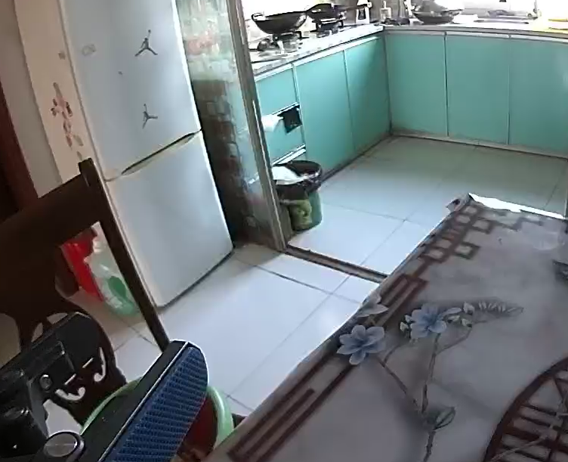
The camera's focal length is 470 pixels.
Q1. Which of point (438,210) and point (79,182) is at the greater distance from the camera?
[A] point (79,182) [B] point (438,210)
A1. [B]

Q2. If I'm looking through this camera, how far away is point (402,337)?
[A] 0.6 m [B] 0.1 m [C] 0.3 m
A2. [A]

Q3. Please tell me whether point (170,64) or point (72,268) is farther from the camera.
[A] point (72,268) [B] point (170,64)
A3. [A]

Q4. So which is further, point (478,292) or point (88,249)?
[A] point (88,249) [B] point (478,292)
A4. [A]

